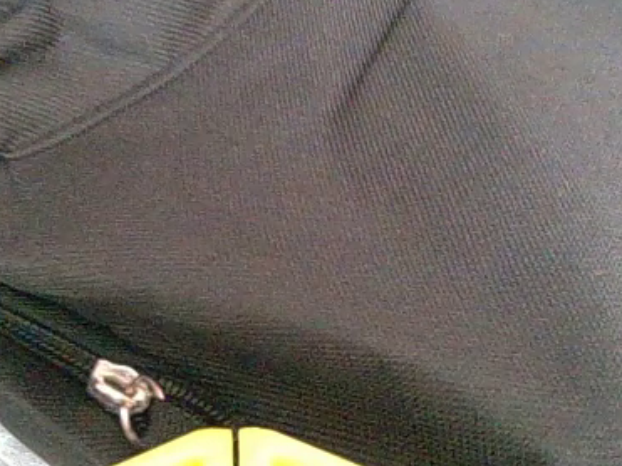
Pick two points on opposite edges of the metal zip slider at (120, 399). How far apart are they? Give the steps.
Real size: about 1.3 cm
Opposite edges: (88, 381), (145, 413)
Size in pixels = sqrt((145 - 88)^2 + (413 - 381)^2) = 65 px
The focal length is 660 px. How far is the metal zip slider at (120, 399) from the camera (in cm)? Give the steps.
Distance from the camera = focal length * real size / size in pixels = 660 * 1.3 / 65 = 13.2 cm
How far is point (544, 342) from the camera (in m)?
0.130
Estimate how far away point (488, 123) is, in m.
0.148
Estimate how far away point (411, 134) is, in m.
0.147
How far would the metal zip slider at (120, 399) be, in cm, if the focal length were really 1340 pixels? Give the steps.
Distance from the camera = focal length * real size / size in pixels = 1340 * 1.3 / 65 = 26.8 cm
